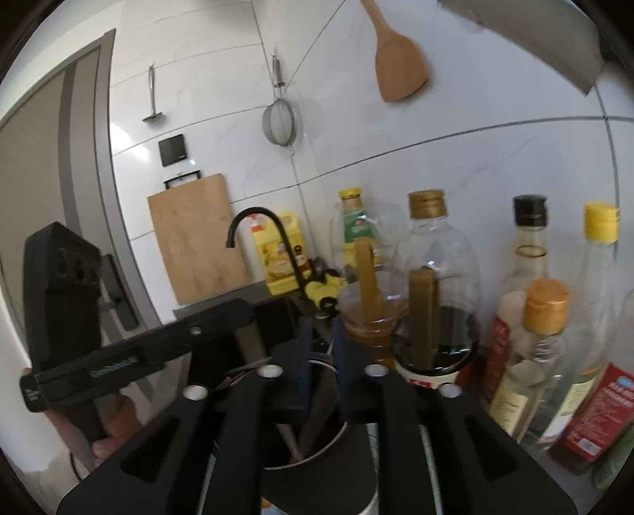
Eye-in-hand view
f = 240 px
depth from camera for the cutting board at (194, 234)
about 672 mm
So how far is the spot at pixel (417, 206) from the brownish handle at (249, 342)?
about 674 mm
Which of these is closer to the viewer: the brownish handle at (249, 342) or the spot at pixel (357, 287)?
the spot at pixel (357, 287)
